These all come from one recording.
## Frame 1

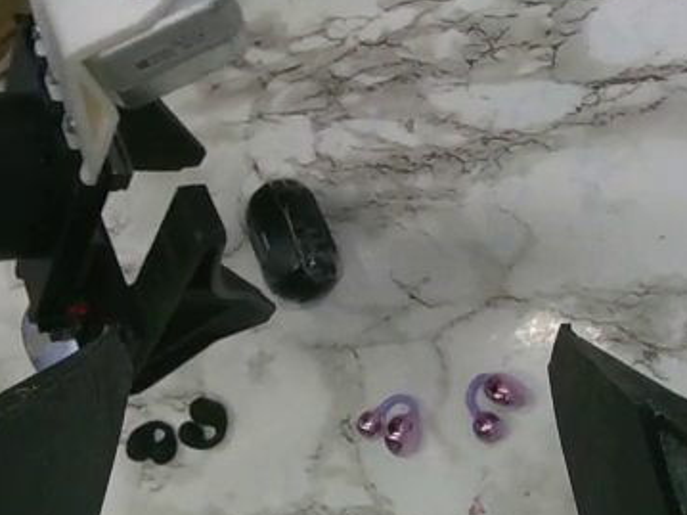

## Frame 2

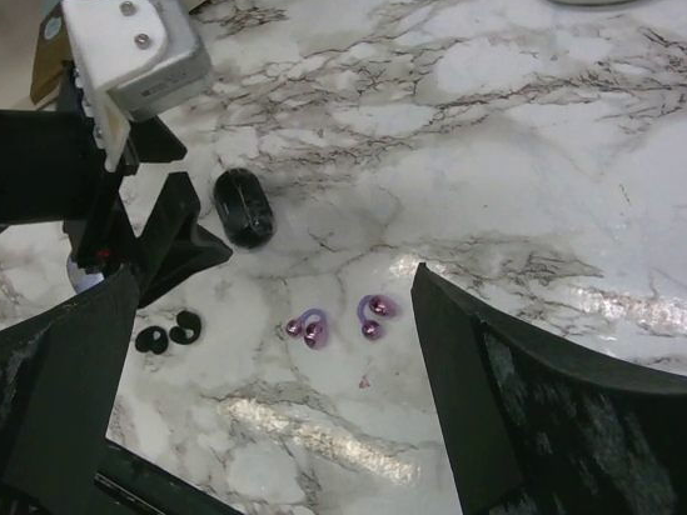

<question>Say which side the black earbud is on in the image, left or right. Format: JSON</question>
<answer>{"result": "left"}</answer>
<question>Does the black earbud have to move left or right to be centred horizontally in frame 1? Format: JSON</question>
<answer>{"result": "right"}</answer>
